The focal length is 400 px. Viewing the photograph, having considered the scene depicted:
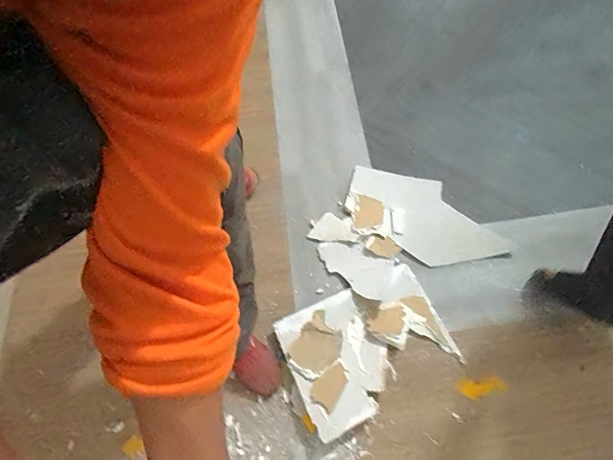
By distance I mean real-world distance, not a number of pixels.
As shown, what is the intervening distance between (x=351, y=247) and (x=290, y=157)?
1.281ft

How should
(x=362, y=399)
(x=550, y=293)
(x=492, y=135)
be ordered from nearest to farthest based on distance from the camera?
(x=362, y=399), (x=550, y=293), (x=492, y=135)

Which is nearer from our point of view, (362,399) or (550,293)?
(362,399)

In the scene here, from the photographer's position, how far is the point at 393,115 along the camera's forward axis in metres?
1.419

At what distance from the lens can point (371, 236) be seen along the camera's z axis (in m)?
1.167

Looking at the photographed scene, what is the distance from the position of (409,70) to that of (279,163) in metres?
0.588

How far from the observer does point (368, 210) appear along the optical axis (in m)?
1.217

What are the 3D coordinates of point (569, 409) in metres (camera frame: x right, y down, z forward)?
(0.668, 0.456, 0.962)

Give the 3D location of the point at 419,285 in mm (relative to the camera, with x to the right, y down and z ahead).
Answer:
(323, 159, 1111)

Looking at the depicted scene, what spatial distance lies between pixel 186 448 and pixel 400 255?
3.043 feet

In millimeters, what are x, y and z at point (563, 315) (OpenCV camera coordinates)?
(700, 232, 1031)

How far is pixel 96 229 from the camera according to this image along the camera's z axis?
0.256m

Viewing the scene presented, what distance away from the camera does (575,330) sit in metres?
1.009

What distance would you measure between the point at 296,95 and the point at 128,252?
126.5cm

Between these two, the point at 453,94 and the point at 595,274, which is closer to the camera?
the point at 595,274

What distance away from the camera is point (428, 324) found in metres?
1.054

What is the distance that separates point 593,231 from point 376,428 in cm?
84.4

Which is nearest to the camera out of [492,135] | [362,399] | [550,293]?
[362,399]

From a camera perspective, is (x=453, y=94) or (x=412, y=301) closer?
(x=412, y=301)

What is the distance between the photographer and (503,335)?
1040mm

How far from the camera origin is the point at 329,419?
93.8 centimetres

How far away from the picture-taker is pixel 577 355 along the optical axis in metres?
0.999

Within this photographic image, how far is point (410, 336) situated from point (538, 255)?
459mm
